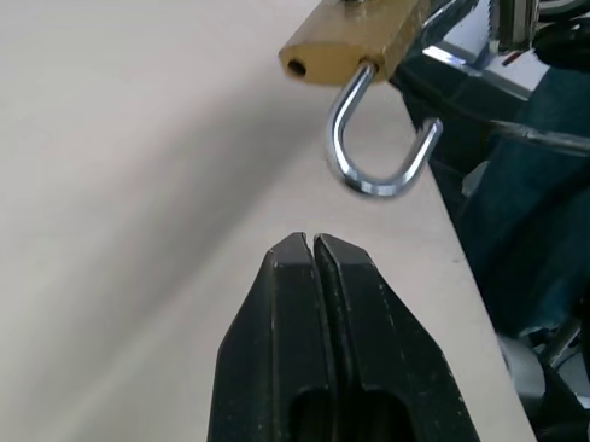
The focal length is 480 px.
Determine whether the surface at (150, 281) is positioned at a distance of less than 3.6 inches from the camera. no
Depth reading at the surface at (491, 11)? 6.1 inches
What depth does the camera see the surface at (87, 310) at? 8.0 inches
